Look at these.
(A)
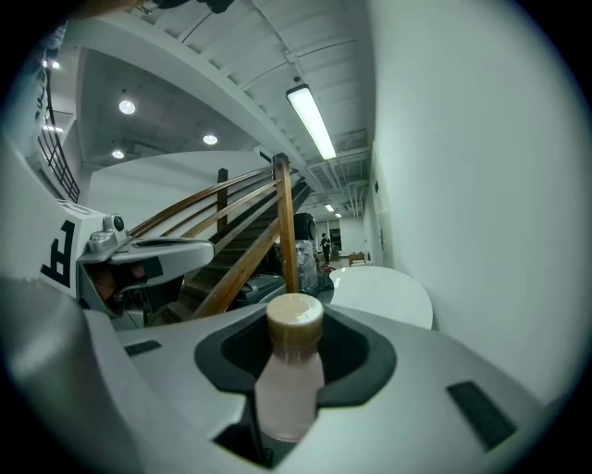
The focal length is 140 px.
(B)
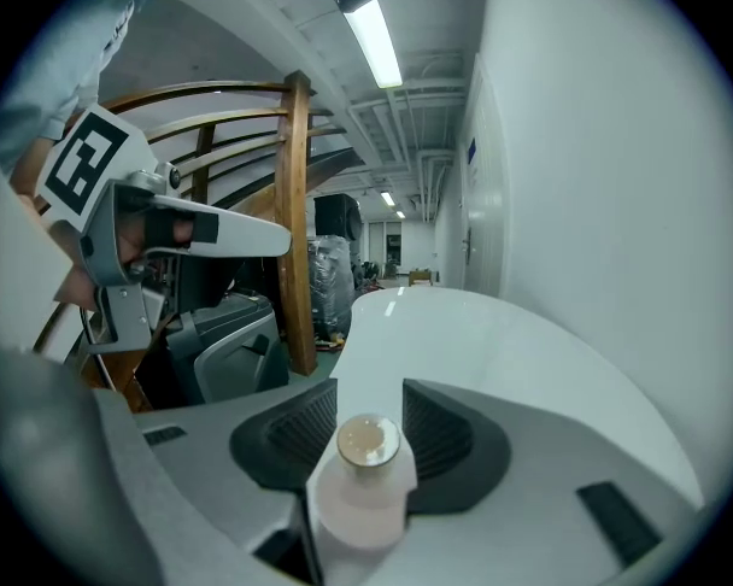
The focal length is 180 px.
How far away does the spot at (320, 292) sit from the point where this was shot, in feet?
4.2 feet

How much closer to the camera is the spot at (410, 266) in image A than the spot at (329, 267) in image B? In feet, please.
1.9 feet

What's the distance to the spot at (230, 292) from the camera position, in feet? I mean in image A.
2.9 feet

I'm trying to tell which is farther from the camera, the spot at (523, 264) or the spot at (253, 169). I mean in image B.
the spot at (253, 169)

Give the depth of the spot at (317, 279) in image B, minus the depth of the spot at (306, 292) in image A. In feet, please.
-1.6 feet

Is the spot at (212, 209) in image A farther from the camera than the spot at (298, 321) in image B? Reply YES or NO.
YES

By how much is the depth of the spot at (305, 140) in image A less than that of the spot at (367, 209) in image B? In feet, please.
3.5 feet

